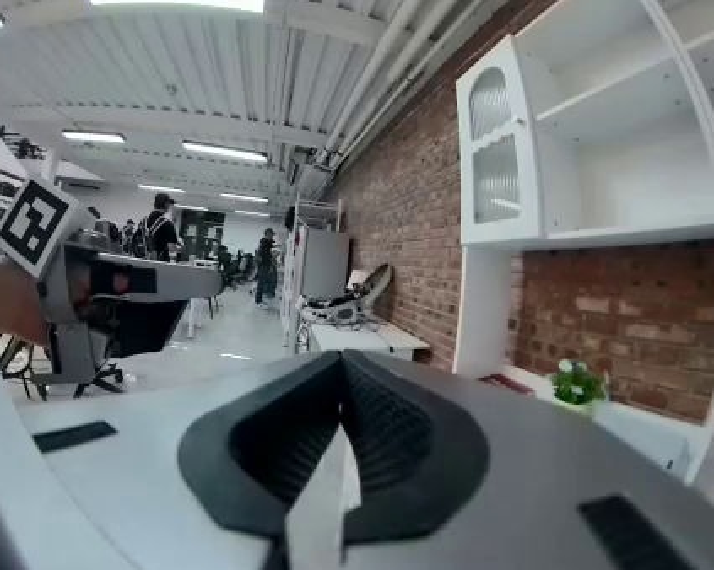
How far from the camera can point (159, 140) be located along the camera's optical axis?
3.025m

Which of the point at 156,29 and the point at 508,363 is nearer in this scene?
the point at 508,363

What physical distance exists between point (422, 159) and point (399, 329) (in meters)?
1.187

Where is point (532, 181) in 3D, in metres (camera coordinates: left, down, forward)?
(-0.458, -0.244, 0.549)

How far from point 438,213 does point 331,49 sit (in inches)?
65.63

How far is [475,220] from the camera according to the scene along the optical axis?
0.763 meters

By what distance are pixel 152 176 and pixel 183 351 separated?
3.625m

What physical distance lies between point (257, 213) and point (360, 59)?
3381mm

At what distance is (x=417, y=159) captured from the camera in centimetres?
166.2

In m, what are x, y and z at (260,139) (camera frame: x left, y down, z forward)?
(1.325, -1.953, 2.944)

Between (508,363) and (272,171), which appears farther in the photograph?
(272,171)

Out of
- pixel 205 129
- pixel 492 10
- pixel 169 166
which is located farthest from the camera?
pixel 169 166

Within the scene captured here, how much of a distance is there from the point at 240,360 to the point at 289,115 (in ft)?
9.735

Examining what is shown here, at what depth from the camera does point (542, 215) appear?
0.544 metres

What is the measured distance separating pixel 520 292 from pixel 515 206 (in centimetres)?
45.7

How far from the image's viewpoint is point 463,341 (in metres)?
0.855

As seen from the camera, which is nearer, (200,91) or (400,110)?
(400,110)

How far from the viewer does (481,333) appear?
88.2cm

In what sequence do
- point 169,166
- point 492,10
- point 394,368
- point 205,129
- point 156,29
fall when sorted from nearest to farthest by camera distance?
point 394,368, point 492,10, point 156,29, point 205,129, point 169,166

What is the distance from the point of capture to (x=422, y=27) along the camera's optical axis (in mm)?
965

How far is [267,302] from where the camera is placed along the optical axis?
481.8 centimetres

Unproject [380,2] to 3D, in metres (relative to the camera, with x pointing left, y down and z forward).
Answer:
(-0.196, -1.860, 1.057)

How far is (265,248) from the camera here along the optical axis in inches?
166.14
